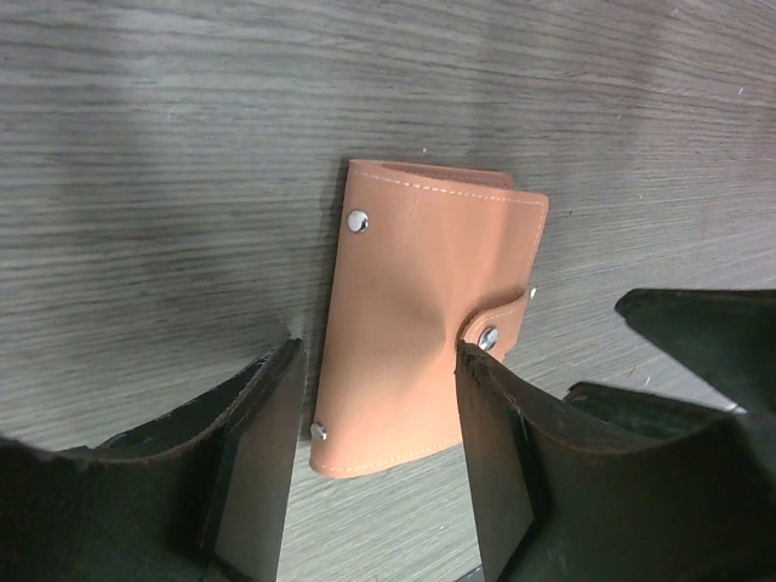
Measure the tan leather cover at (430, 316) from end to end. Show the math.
True size ≈ 10.7 cm
Edges: (411, 460), (450, 168)
Apparent size = √((450 - 411)² + (460 - 168)²) = 295 px
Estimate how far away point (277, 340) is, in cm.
14.9
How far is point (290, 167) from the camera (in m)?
0.13
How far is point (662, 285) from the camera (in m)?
0.29
